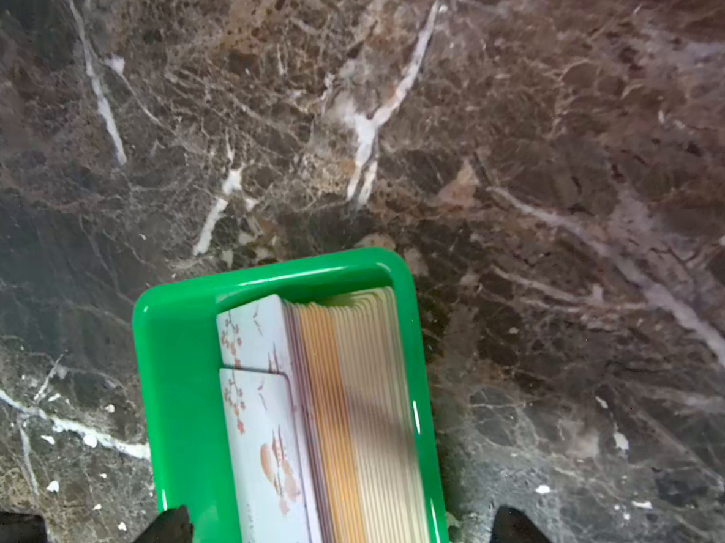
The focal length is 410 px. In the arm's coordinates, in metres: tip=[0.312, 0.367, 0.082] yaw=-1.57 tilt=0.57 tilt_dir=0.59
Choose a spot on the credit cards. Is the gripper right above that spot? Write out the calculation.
Credit cards: at (358, 443)
Going straight down, the gripper lands at: (367, 475)
Gap right in the image ≈ -0.003 m
Gap up in the image ≈ 0.008 m
Image right, in the arm's axes = (cos(yaw), sin(yaw)) = (cos(-1.57), sin(-1.57)) = (0.001, -1.000)
Image up, in the arm's axes = (-sin(yaw), cos(yaw)) = (1.000, 0.001)
Move = gap right · image right + gap up · image up = -0.003 · (0.001, -1.000) + 0.008 · (1.000, 0.001) = (0.008, 0.003) m
New position = tip + move = (0.312, 0.367) + (0.008, 0.003) = (0.320, 0.370) m
Length of the move = √(0.008² + 0.003²) = 0.009 m
Lined up (within 0.02 m)? 0.009 < 0.02, so yes
